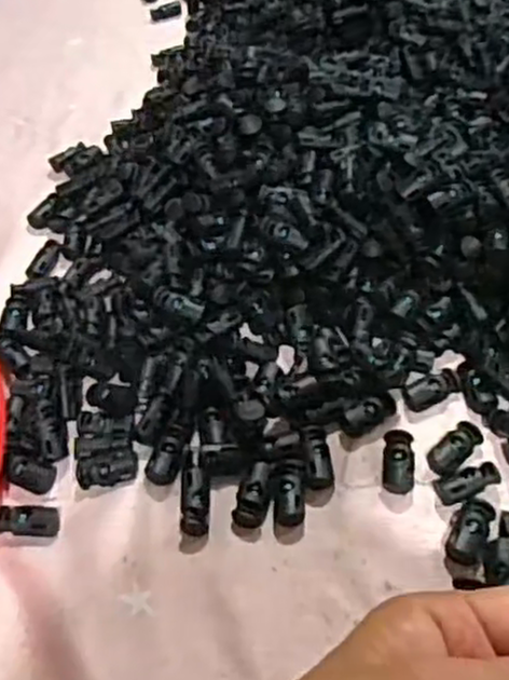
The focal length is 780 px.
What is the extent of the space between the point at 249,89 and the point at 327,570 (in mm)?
298

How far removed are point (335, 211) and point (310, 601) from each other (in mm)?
192

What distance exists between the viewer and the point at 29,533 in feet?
1.13

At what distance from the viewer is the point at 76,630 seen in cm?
30.9

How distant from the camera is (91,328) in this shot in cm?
40.9

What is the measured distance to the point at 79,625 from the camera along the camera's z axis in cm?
31.1

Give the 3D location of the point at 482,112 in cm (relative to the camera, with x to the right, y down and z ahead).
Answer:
(14.4, -14.4, 48.2)

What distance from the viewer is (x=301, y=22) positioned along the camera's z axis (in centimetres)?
52.9

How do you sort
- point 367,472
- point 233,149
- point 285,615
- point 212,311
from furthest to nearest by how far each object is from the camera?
point 233,149 > point 212,311 > point 367,472 > point 285,615

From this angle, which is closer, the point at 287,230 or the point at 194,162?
the point at 287,230

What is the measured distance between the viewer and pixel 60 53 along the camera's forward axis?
615 millimetres

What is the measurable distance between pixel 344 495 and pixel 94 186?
0.25m

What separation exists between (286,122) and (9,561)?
273 millimetres

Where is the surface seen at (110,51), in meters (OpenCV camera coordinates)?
(-0.117, -0.234, 0.611)

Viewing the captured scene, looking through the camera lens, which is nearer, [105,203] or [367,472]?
[367,472]

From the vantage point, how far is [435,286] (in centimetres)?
40.7

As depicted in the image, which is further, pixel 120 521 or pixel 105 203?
pixel 105 203

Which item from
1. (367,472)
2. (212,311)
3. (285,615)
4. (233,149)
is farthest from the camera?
(233,149)

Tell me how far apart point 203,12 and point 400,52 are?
19.2cm

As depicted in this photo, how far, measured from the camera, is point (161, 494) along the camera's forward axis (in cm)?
35.9

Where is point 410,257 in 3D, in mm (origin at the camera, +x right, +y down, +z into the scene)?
(82, -44, 406)

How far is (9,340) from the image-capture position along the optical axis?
0.41 m

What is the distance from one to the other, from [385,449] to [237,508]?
72 mm
